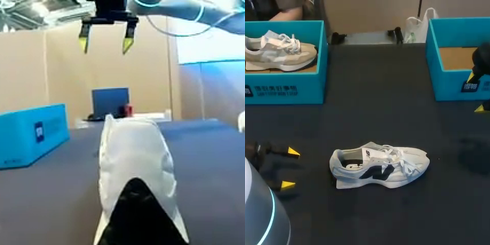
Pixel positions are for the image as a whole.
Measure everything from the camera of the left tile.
Q: The sneaker at (x=135, y=189) is how far from the camera? Report lengths in feet.
A: The depth is 0.6 ft.
Q: does the point at (x=153, y=86) sit further than 3.4 ft away from the lens
(yes/no)
A: yes
Q: How far do you reckon the point at (x=100, y=47) is from the sneaker at (x=135, y=189)? Report lengths in feet.
A: About 8.8 ft apart.
Q: Depth estimate for the point at (x=215, y=2), please. Report lengths in feet.
A: Roughly 2.5 ft from the viewpoint.
Q: Is the point at (x=146, y=87) in front of the point at (x=146, y=7), as seen from the camera? (yes/no)
A: no
Q: Find which of the point at (x=133, y=56) and the point at (x=169, y=1) lies farther from the camera.
A: The farther one is the point at (x=133, y=56).
Q: What's the depth to the point at (x=100, y=47)? Report lengths in feet.
A: The camera is 8.8 ft from the point at (x=100, y=47).
